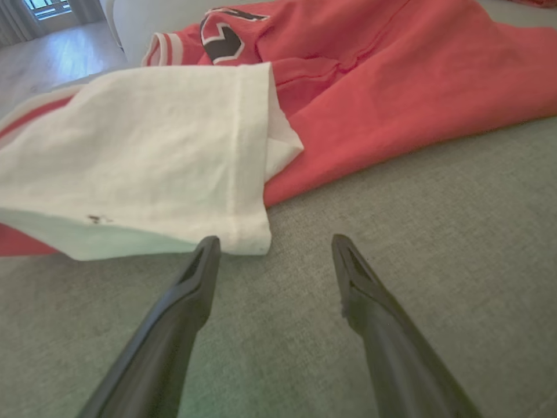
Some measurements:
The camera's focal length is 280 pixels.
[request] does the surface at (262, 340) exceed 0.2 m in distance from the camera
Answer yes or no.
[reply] No.
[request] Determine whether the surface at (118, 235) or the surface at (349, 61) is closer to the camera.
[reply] The surface at (118, 235).
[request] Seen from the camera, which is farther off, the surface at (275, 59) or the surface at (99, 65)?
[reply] The surface at (99, 65).
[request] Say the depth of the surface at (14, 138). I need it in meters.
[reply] 0.104 m.
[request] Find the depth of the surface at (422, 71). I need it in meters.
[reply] 0.167 m.
